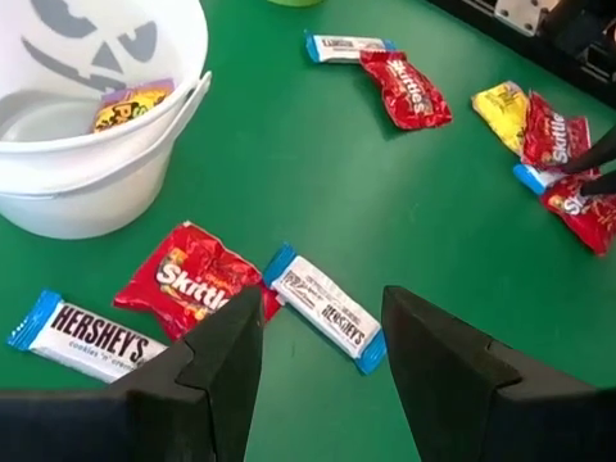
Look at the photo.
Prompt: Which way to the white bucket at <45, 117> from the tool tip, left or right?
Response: Left

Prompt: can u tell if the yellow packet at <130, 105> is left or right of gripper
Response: Left

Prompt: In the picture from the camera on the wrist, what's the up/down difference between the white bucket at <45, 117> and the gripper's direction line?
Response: Up 1.4 inches

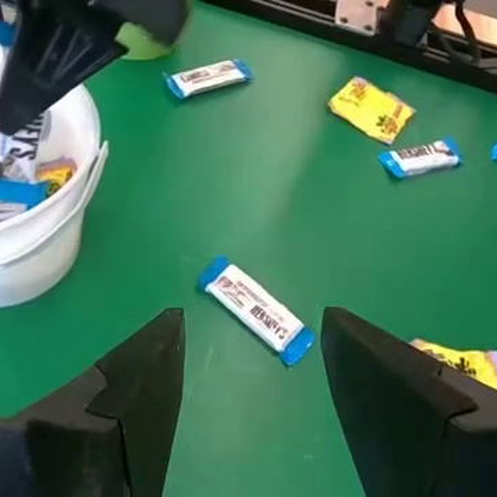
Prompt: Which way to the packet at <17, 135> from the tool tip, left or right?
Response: Left

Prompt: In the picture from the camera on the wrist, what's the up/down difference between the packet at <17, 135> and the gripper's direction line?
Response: Up 1.3 inches

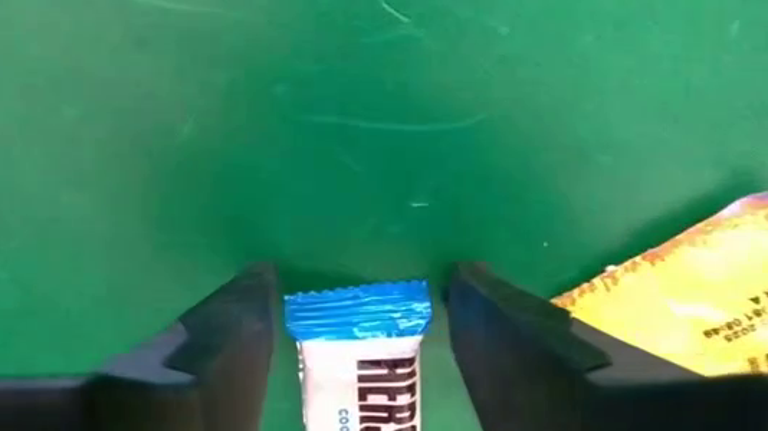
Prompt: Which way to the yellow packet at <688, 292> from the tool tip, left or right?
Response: Right

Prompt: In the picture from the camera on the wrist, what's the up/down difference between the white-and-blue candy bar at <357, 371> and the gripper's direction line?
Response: Down 0.5 inches

